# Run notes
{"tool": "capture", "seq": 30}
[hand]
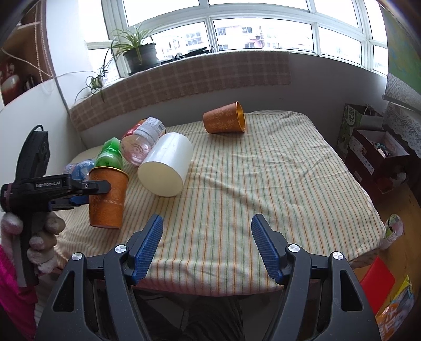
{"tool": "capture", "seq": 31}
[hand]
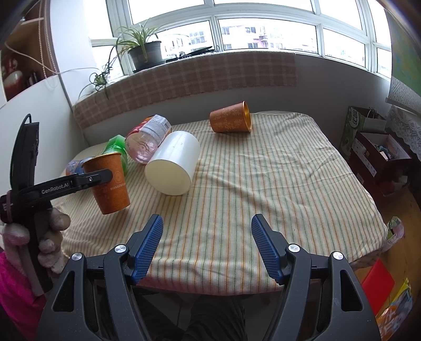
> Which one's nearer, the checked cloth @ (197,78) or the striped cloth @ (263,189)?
The striped cloth
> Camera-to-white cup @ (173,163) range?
211 millimeters
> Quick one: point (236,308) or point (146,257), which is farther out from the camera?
Point (236,308)
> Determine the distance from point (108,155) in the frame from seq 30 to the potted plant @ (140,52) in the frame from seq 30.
475 millimeters
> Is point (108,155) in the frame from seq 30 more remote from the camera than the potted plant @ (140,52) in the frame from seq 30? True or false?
False
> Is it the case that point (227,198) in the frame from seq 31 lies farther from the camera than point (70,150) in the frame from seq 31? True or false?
False
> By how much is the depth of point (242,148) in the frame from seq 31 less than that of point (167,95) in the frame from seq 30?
178 millimeters
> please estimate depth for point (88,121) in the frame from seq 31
559 millimeters
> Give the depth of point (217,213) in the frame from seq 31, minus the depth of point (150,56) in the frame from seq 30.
-279 millimeters
